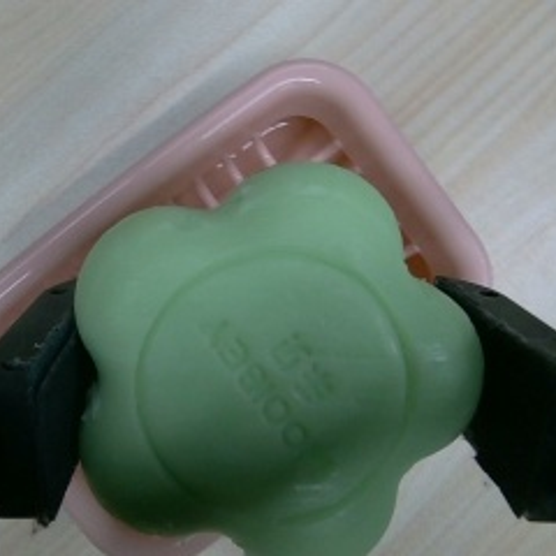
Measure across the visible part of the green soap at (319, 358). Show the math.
Physical size ≈ 5.8 cm
Edge pixels: (97, 366), (479, 353)
Size in pixels = √((479 - 97)² + (366 - 353)²) = 382 px
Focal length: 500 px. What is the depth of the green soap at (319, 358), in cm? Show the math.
Distance = focal length × physical size / size in pixels = 500 × 5.8 / 382 = 7.6 cm
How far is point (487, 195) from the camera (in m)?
0.157
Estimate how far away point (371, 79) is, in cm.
15.4
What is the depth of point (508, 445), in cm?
7.6
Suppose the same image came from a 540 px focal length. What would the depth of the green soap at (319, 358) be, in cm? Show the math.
Distance = focal length × physical size / size in pixels = 540 × 5.8 / 382 = 8.2 cm
